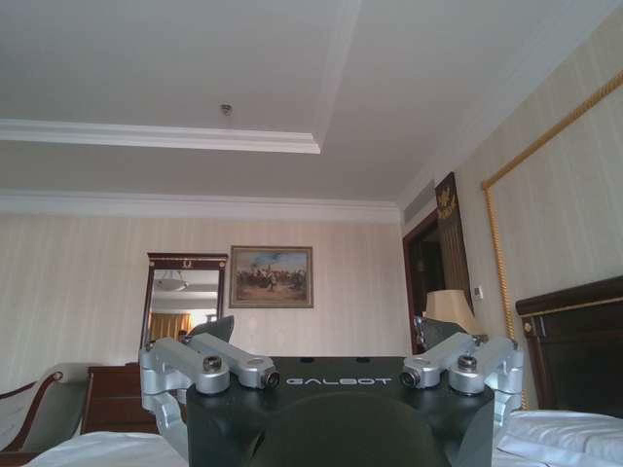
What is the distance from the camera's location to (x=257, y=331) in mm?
3471

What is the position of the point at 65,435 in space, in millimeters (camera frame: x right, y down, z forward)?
(-1824, 1501, 2856)

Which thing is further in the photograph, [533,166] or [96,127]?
[96,127]

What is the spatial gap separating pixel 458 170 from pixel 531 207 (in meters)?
0.856

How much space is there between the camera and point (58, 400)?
2.646 metres

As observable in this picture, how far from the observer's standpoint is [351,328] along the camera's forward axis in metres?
3.574

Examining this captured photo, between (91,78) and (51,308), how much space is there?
2097mm

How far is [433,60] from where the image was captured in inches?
84.14

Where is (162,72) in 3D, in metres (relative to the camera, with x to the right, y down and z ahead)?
(-0.894, -1.008, 2.331)

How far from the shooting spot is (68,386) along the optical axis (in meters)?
2.685

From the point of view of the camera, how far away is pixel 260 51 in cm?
218.5

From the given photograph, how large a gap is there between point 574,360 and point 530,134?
1.152 metres

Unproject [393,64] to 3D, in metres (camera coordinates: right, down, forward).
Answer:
(0.487, -0.975, 2.157)

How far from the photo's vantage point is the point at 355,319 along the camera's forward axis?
11.824 ft

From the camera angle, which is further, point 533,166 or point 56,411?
point 56,411

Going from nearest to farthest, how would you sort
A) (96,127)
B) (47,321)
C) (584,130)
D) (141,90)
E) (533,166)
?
(584,130) → (533,166) → (141,90) → (96,127) → (47,321)

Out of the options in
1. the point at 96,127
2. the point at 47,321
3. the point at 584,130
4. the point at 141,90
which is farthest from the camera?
the point at 47,321

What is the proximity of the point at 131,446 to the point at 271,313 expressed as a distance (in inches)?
90.03

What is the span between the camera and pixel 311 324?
3.547 metres

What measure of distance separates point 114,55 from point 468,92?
2.149m

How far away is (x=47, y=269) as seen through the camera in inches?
134.89

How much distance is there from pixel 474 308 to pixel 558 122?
4.094ft

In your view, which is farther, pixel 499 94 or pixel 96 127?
pixel 96 127
